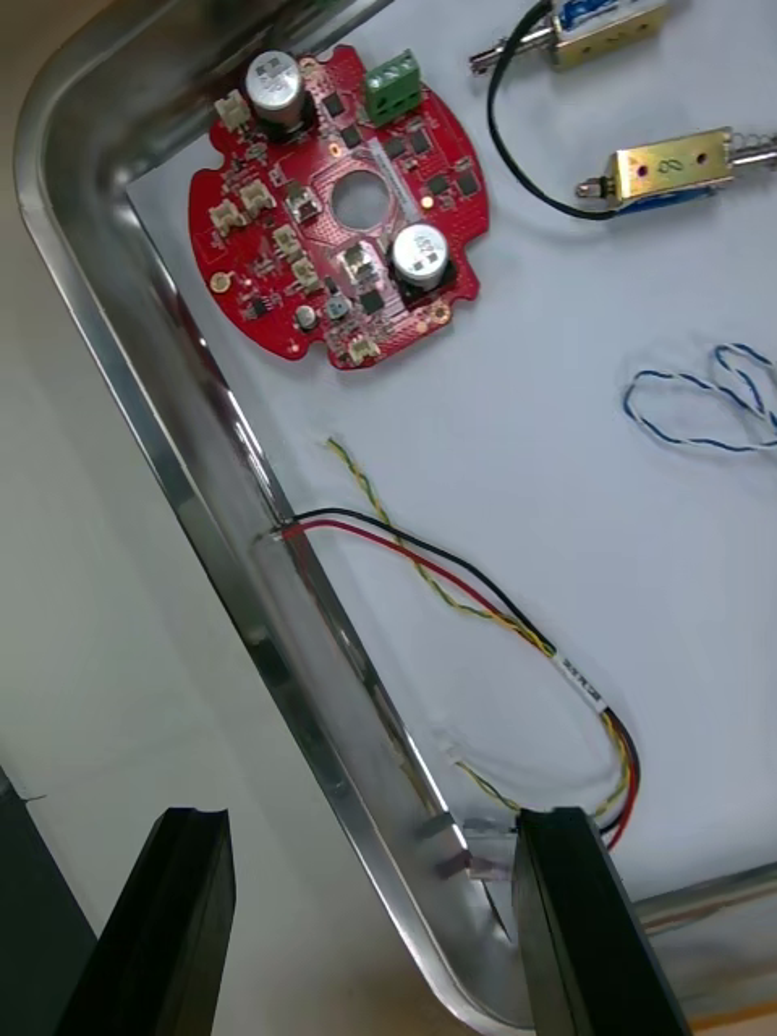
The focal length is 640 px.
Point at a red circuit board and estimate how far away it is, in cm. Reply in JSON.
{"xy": [428, 164], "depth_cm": 19.0}
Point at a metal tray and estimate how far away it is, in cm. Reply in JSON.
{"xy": [133, 88], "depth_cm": 19.1}
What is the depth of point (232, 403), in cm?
21.8
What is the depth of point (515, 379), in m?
0.199
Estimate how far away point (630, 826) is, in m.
0.216
